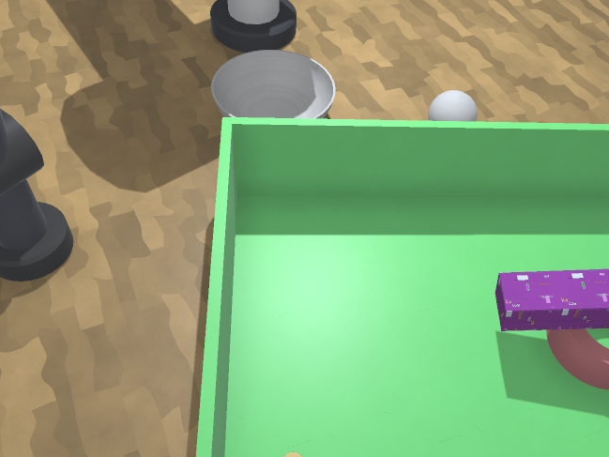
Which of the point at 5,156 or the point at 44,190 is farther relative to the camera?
the point at 44,190

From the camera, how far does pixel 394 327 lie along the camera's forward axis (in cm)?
63.8

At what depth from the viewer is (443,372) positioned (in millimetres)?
606

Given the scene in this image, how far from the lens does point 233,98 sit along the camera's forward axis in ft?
2.771

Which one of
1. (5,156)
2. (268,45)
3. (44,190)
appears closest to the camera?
(5,156)

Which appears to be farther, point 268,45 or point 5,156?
point 268,45

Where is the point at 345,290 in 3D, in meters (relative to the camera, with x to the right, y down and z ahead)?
(0.046, 0.069, 0.665)

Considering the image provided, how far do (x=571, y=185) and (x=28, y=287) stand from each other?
25.92 inches

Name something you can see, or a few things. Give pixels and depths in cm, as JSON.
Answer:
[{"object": "ball", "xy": [452, 107], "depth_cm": 78.4}, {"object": "box", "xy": [601, 298], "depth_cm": 56.0}, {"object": "bowl", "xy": [273, 86], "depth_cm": 87.3}]

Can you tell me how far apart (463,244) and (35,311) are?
485mm

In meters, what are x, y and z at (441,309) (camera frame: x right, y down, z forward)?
(0.152, 0.090, 0.654)

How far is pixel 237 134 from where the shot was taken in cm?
66.9

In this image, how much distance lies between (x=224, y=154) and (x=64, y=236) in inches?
7.92

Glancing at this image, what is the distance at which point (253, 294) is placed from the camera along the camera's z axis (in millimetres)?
658

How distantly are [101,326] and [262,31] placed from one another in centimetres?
51.6

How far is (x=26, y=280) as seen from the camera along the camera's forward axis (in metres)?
0.656

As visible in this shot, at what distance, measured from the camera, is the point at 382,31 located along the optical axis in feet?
3.266

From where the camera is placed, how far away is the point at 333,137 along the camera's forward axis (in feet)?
2.217
